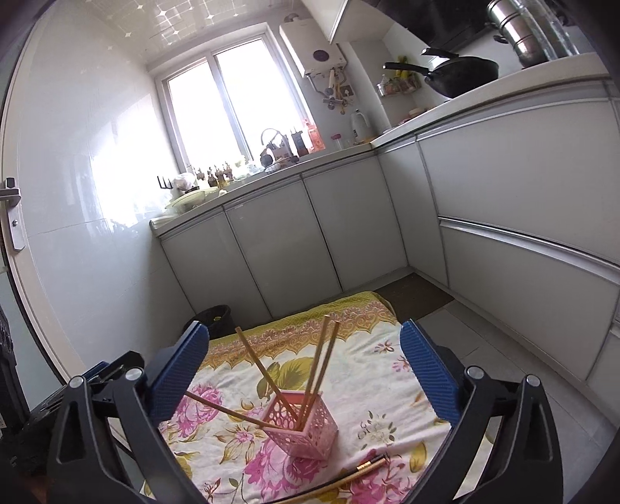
The scene depth at the spot at pixel column 335, row 149 is 156.8 centimeters.
Seen from the camera, the spot at pixel column 265, row 125 lies further off than the spot at pixel column 331, row 402 by about 125.2 centimeters.
The photo places the spot at pixel column 293, row 139 at a depth of 155.9 centimeters.
Between the spot at pixel column 166, row 322 and the spot at pixel column 347, row 330, the one closer to the camera is the spot at pixel column 347, row 330.
The spot at pixel column 371, row 182 is at a depth of 113.2 centimeters.
The vector from the spot at pixel column 335, row 149 to the spot at pixel column 166, row 322 has a length of 149.5 centimeters.
The actual distance between the spot at pixel column 331, row 402 and the spot at pixel column 293, row 139 is close to 162.0 centimeters.
